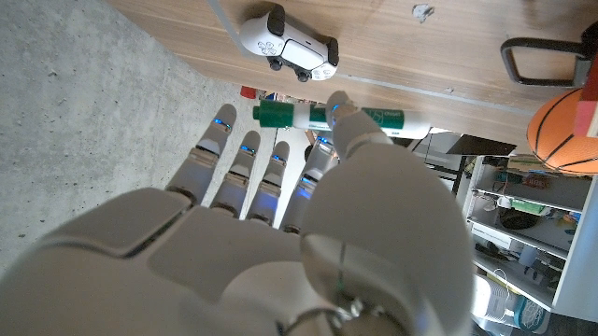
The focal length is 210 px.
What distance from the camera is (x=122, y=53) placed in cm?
41.3

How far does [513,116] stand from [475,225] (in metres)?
2.200

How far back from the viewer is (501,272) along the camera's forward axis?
1.771m

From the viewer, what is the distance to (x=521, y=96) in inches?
14.07

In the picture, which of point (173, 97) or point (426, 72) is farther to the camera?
point (173, 97)

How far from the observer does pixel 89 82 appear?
0.365 metres

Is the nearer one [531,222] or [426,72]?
[426,72]

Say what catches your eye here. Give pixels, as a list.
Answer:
- marker (318, 116)

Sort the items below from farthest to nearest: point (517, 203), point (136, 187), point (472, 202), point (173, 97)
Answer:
point (472, 202), point (517, 203), point (173, 97), point (136, 187)

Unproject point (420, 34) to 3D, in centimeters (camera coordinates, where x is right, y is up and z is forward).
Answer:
(15.9, 16.4, 26.4)

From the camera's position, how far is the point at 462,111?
487 millimetres

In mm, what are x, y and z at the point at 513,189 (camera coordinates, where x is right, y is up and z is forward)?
(2133, -145, 2021)

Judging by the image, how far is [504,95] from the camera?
0.367 metres

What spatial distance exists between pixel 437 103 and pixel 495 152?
1.778ft

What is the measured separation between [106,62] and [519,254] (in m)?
2.801

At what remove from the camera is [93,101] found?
379mm

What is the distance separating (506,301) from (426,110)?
6.853 ft

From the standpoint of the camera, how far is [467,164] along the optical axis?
7.172 feet
